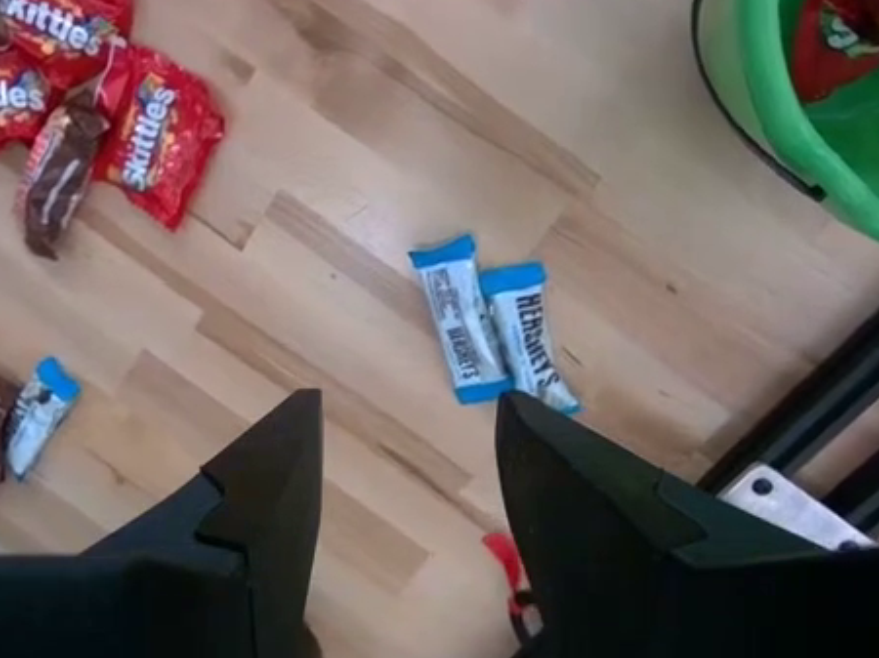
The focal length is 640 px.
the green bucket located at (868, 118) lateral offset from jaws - right: 213 millimeters
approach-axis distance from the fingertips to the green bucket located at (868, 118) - 199 millimeters
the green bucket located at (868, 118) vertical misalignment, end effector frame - up: 41 millimeters
